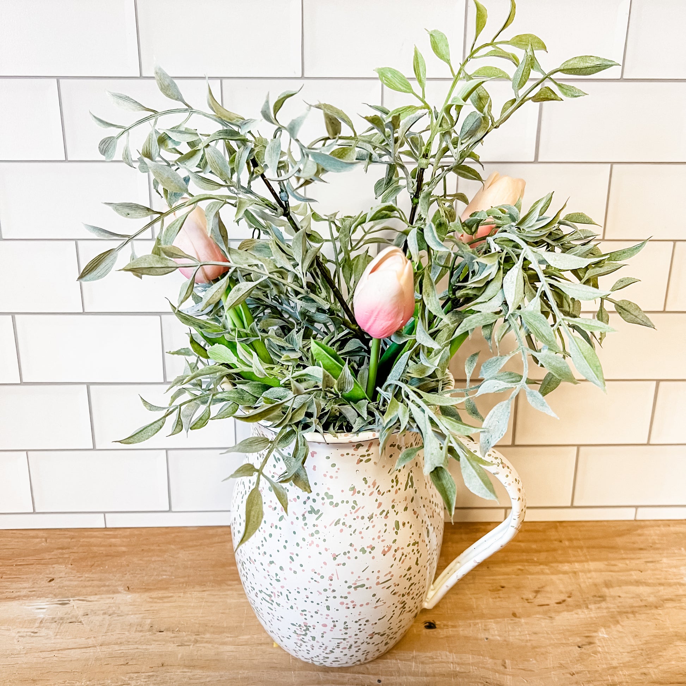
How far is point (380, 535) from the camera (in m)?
0.525
